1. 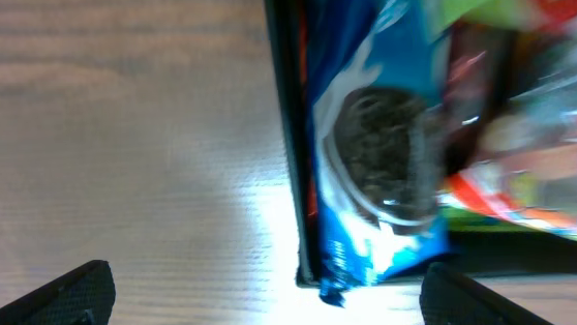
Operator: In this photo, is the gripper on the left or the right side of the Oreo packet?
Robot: Left
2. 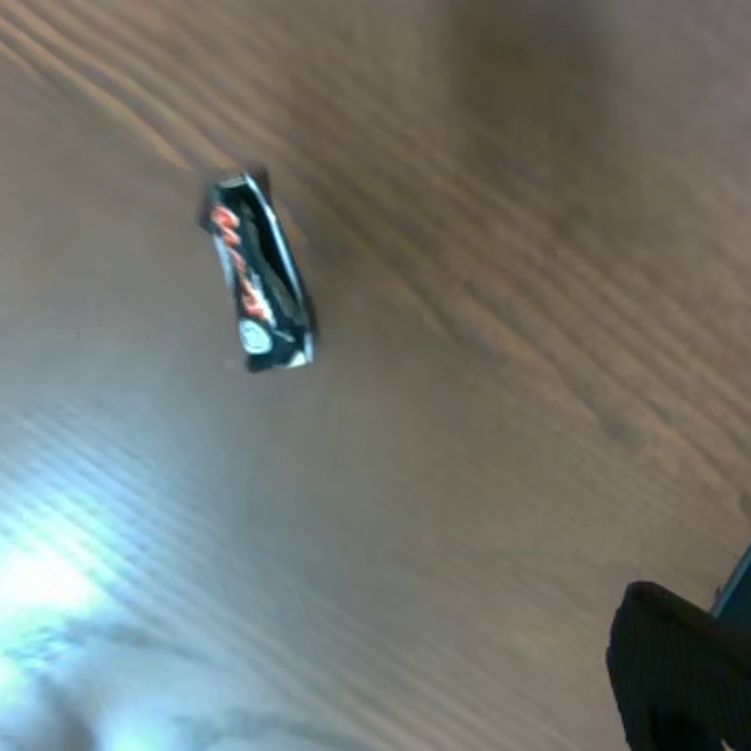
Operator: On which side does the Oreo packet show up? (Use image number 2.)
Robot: Left
